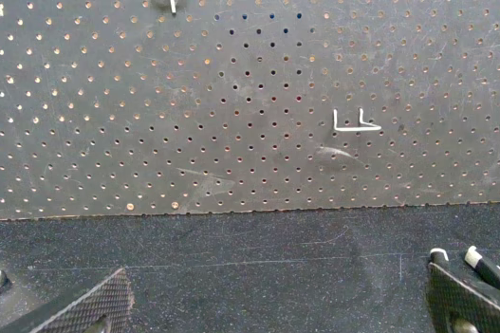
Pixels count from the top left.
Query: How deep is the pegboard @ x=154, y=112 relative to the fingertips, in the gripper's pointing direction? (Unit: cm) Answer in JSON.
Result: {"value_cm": 23.4}
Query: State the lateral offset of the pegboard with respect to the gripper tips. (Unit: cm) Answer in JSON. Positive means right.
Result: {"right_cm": -13.6}
